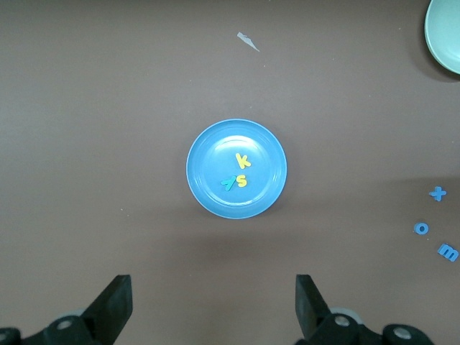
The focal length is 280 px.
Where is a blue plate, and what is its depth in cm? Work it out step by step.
Position in the image: (237, 165)
Edges: (192, 191), (281, 146)
Size in the image = √((281 − 192)² + (191 − 146)²) = 100 px
Actual size ≈ 19.5 cm
Distance from the camera = focal length × actual size / size in the image = 280 × 19.5 / 100 = 54.6 cm
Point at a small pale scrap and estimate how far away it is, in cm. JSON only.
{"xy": [245, 39], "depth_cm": 54.9}
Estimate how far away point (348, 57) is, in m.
0.55
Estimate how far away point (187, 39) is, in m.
0.55
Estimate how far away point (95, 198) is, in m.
0.58
